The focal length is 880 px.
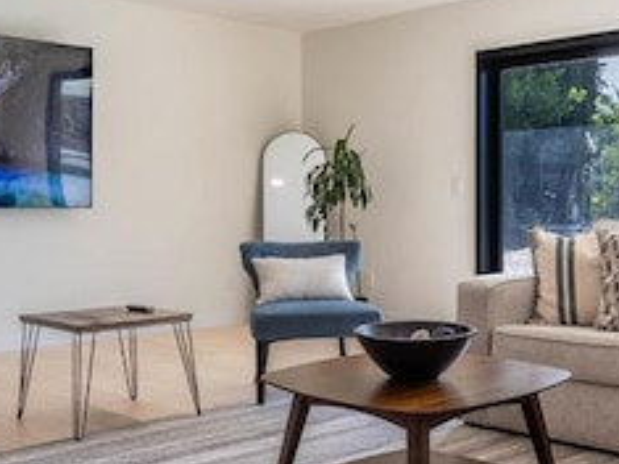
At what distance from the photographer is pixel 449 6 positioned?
584cm

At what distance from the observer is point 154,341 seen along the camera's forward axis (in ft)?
19.2

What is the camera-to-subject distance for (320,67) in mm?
6790

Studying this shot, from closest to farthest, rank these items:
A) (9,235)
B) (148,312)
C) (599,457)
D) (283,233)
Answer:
(599,457)
(148,312)
(9,235)
(283,233)

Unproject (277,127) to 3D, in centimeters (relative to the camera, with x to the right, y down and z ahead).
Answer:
(-22, -79, 685)

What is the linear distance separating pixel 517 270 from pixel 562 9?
1639 millimetres

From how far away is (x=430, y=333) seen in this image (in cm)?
258

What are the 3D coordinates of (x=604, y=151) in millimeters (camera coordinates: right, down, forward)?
(1774, -477, 5139)

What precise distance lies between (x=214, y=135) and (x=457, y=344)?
4319 mm

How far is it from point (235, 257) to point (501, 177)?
2.09 m

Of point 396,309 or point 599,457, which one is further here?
point 396,309

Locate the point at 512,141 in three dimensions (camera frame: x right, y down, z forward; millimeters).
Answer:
(1331, -585, 5640)

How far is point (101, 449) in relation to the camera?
3354mm

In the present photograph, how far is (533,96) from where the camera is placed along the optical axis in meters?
5.50

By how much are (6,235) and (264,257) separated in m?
1.83

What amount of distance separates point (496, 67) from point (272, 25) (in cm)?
188

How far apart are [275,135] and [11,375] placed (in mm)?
2815

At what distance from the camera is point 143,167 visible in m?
6.11

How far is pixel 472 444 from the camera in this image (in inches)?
130

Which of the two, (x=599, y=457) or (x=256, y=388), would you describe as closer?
(x=599, y=457)

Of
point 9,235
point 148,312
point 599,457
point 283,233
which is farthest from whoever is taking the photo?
point 283,233

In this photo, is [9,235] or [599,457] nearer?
[599,457]

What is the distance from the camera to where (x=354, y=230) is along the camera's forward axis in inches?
257
